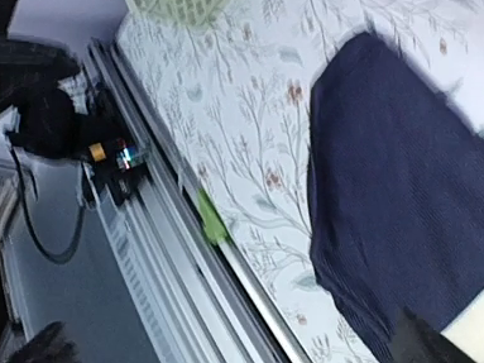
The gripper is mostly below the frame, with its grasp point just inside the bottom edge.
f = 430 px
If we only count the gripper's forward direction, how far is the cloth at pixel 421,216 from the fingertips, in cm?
15 centimeters.
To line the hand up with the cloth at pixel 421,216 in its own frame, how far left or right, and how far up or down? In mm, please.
129 millimeters right, 82 millimeters down.
